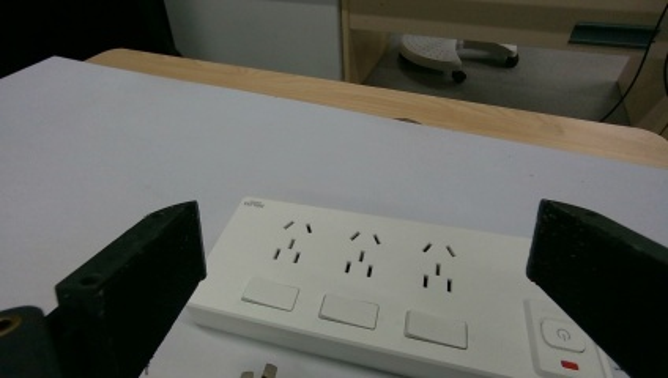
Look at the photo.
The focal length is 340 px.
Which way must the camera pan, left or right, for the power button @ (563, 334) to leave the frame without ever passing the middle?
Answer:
left
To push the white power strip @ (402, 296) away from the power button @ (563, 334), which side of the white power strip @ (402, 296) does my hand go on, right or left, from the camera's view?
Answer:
right
